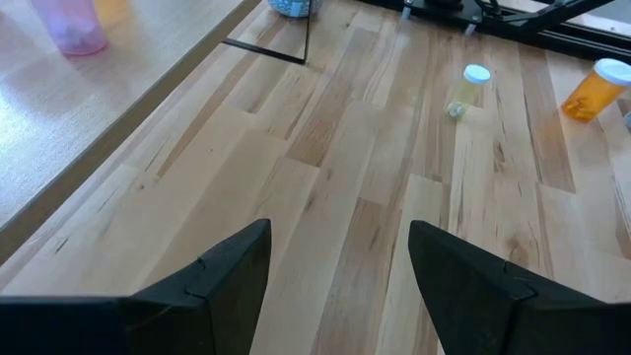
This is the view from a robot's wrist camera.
Which word wrongly describes where the small pale bottle at (x=476, y=75) is relative to the pink bottle at (x=69, y=18), right or left? -> Left
If the camera were centred on the pink bottle at (x=69, y=18) and should pan to centre the small pale bottle at (x=476, y=75), which pan direction would be an error, left or right? -> Left
If the camera swivels sideways, in which direction, right or left, is the wide orange bottle at (x=605, y=83) lost before it is ever centred? -> Left
